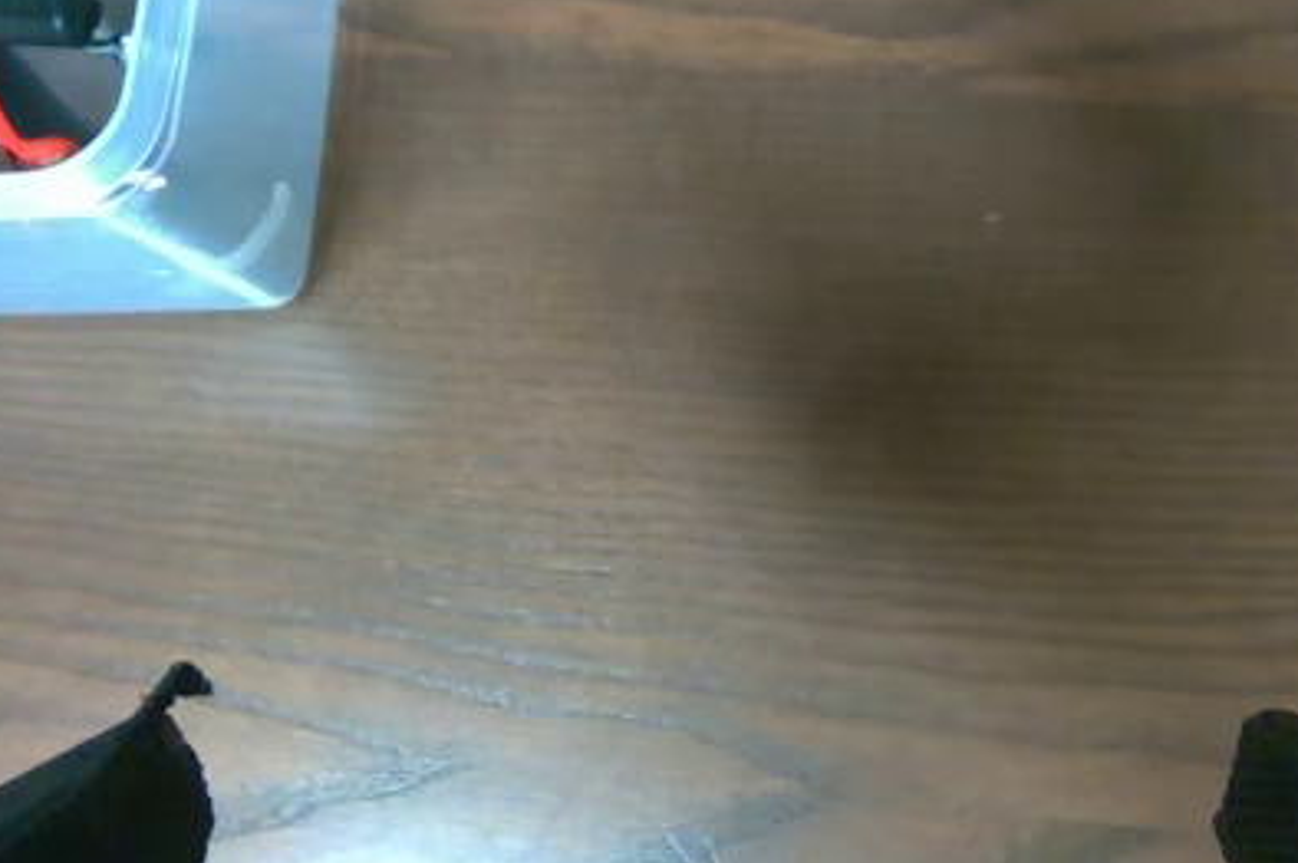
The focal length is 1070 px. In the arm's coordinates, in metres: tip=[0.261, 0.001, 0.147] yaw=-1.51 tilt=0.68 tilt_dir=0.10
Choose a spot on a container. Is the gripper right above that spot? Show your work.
Container: at (163, 222)
Where the gripper would land: (729, 729)
Offset right in the image ~ -0.109 m
Offset up in the image ~ 0.096 m
Image right, in the arm's axes = (cos(yaw), sin(yaw)) = (cos(-1.51), sin(-1.51)) = (0.061, -0.998)
Image up, in the arm's axes = (-sin(yaw), cos(yaw)) = (0.998, 0.061)
Move = offset right * image right + offset up * image up = -0.109 * (0.061, -0.998) + 0.096 * (0.998, 0.061) = (0.089, 0.115) m
Goal = tip + move = (0.261, 0.001) + (0.089, 0.115) = (0.350, 0.116) m
Length of the move = sqrt(0.089**2 + 0.115**2) = 0.145 m
Lined up (within 0.02 m)? 0.145 >= 0.02, so no
